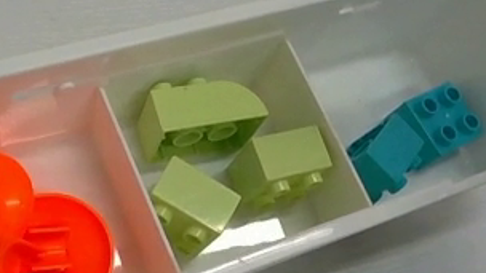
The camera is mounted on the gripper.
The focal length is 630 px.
Measured against the yellow-green lego near x=203, y=117, does the white tray near x=331, y=58 sit left or right in the frame?
(1) left
(2) right
(2) right
Picture-wise, does getting the green brick near x=194, y=205 to the white tray near x=331, y=58 require moving it down or up?
(1) up
(2) down
(1) up
With respect to the white tray near x=331, y=58, is the green brick near x=194, y=205 on the right or the left as seen in the photo?
(1) right
(2) left
(2) left
If the yellow-green lego near x=203, y=117 were slid to the green brick near x=194, y=205, which way would it move in the image, down or up?
(1) down
(2) up
(1) down
